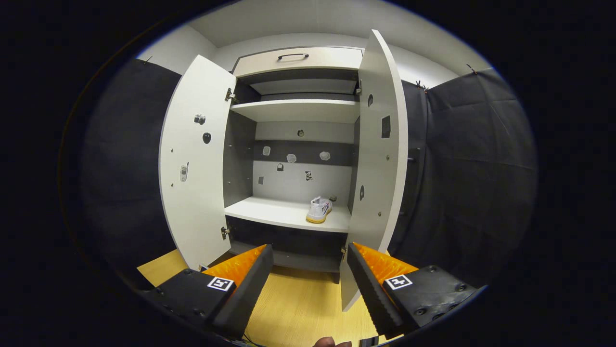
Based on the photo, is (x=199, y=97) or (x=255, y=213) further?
(x=255, y=213)

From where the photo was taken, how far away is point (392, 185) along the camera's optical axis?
0.198 m

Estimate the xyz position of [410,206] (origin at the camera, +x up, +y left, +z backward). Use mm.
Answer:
(-256, -772, -967)

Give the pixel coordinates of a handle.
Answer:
(293, 56)

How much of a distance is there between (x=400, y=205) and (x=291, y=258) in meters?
0.515

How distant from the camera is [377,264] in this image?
0.094m

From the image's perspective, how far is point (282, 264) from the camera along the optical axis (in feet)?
1.622

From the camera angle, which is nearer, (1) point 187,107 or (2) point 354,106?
(1) point 187,107

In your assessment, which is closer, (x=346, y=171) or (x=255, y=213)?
(x=255, y=213)

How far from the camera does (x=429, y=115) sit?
0.828m

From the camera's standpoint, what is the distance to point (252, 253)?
0.393 feet

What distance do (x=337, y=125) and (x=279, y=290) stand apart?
2.924ft

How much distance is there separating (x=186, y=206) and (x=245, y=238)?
399mm

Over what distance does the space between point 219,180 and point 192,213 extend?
17.7cm

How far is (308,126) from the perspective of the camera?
2.435ft

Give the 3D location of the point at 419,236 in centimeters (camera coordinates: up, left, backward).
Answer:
(-49.1, -81.3, -83.6)

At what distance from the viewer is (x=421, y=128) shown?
0.880m

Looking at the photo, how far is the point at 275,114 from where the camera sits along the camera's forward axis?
0.615 m
